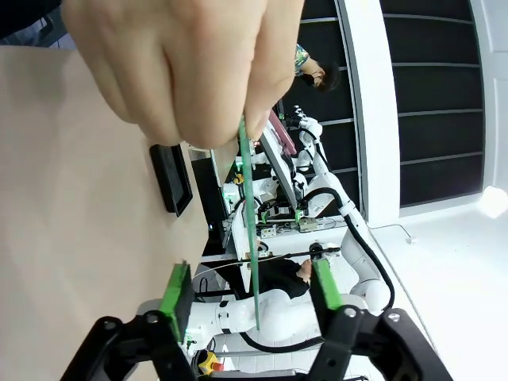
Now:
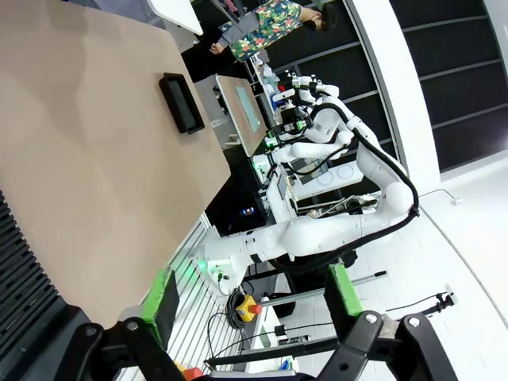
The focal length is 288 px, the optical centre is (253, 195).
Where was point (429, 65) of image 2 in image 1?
[410, 103]
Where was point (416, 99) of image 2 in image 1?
[390, 134]
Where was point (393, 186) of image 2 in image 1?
[374, 286]
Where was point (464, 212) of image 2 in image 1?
[418, 252]
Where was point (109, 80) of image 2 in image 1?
[94, 174]
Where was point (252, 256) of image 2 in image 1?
[224, 330]
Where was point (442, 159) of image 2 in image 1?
[404, 195]
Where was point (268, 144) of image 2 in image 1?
[238, 166]
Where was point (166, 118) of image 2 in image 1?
[154, 199]
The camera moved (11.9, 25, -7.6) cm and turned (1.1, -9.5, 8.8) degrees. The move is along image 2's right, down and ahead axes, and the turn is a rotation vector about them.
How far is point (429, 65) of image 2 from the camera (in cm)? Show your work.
Match in image 1: (410, 103)
Lens distortion: too large to triangulate
Estimated depth ≈ 382.4 cm
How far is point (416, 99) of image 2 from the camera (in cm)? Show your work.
Match in image 1: (390, 134)
Lens distortion: too large to triangulate
Estimated depth ≈ 402.3 cm
